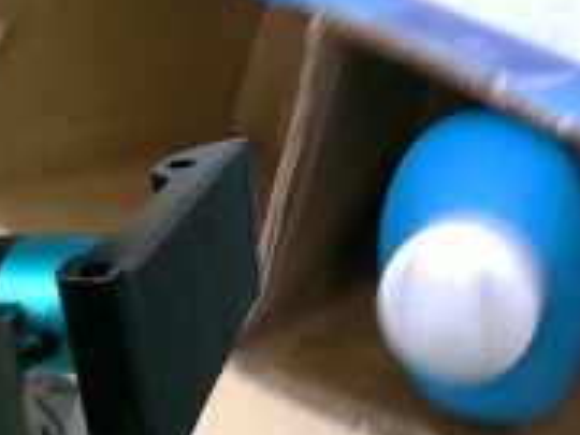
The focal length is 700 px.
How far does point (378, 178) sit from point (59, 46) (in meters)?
0.125

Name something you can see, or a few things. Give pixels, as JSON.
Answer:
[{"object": "bottle", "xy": [491, 265]}]

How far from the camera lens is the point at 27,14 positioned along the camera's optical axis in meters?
0.225

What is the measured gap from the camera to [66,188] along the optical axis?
268 mm

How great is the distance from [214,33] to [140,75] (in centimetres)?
4.6

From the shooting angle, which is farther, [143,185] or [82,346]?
[143,185]

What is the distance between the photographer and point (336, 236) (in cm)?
25.9

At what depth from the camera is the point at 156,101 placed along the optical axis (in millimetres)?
308

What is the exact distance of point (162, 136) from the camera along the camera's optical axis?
32.4 cm

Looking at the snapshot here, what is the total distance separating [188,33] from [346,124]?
0.387 feet

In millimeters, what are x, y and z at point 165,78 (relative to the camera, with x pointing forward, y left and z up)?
(306, 50, 59)

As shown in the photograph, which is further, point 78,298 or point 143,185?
point 143,185

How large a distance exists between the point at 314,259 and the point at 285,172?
0.219 ft

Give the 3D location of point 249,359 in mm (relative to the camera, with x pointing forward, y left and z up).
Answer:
(205, 10, -39)

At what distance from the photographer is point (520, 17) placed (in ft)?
0.962

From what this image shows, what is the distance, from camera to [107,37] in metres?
0.261

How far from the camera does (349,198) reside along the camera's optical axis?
0.844 feet
